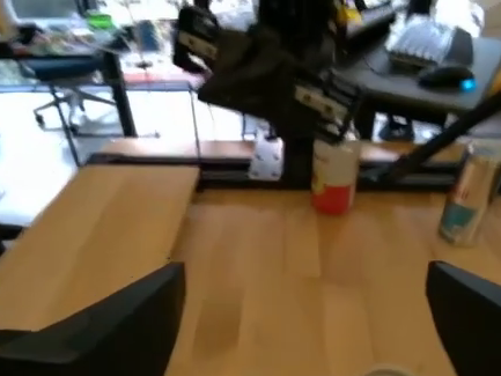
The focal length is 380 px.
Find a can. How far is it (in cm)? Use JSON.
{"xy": [487, 156], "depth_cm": 44.1}
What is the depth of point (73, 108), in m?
3.010
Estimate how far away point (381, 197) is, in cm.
59.9
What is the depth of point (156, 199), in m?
0.520
